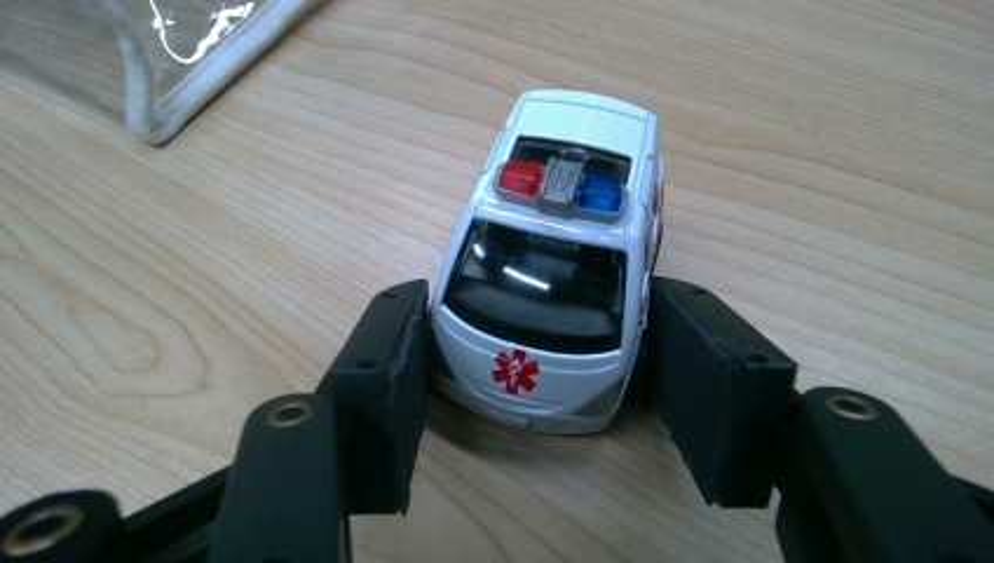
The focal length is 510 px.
How wide is the car at pixel <540, 299> from the gripper's point of view?
0.033 m
The car at pixel <540, 299> — depth?
0.084 m
How long does the car at pixel <540, 299> measure from end to end?
0.062 m
